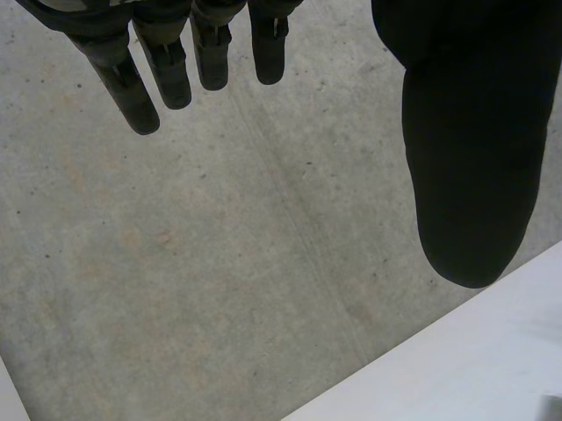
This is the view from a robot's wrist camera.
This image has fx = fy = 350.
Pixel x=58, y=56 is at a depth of 25.5 inches.
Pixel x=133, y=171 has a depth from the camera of 25.7 inches.
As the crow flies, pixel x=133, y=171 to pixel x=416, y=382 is 24.9 inches.
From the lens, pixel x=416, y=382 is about 22.8 inches away.
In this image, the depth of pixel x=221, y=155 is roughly 27.1 inches.
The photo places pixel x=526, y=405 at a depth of 18.0 inches.
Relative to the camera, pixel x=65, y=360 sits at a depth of 23.5 inches.
